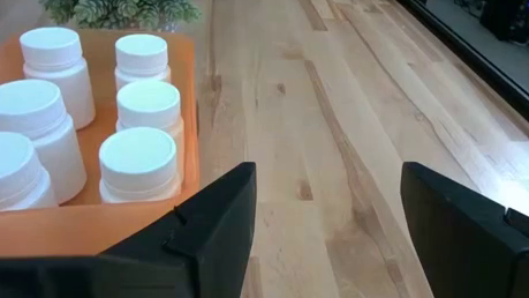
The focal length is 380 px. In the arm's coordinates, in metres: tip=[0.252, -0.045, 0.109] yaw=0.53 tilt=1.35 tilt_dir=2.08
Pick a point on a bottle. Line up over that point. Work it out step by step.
Bottle: at (48, 44)
Going straight down, the gripper lands: below the image
Gap right in the image ≈ -0.181 m
Gap up in the image ≈ 0.160 m
Image right, in the arm's axes = (cos(yaw), sin(yaw)) = (cos(0.53), sin(0.53)) = (0.863, 0.506)
Image up, in the arm's axes = (-sin(yaw), cos(yaw)) = (-0.506, 0.863)
Move = gap right × image right + gap up × image up = -0.181 × (0.863, 0.506) + 0.160 × (-0.506, 0.863) = (-0.237, 0.046) m
New position = tip + move = (0.252, -0.045) + (-0.237, 0.046) = (0.015, 0.001) m
Length of the move = √((-0.237)² + 0.046²) = 0.241 m
Lined up before the move (within 0.02 m)? 0.241 ≥ 0.02, so no
